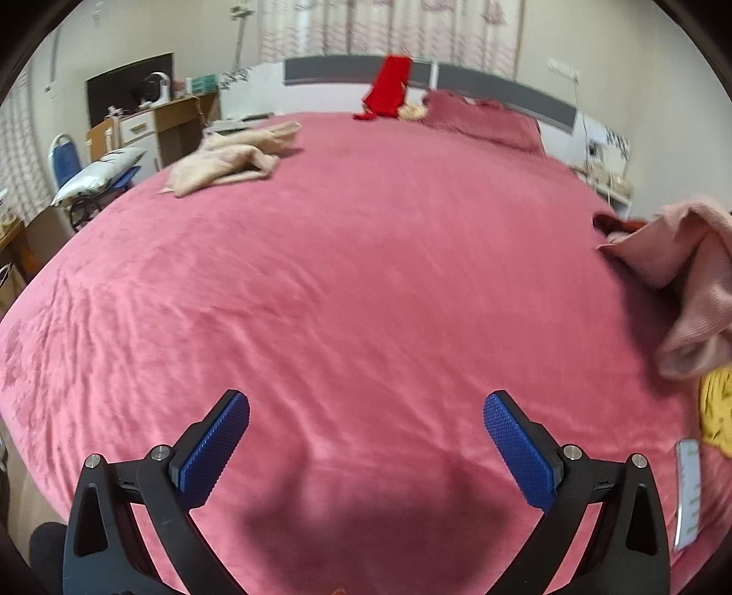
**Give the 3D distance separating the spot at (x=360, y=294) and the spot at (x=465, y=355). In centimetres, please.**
12.0 centimetres

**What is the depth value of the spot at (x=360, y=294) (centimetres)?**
29.0 centimetres

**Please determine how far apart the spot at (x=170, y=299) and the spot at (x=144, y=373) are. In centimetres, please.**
9.5 centimetres

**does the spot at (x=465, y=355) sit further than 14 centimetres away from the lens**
Yes

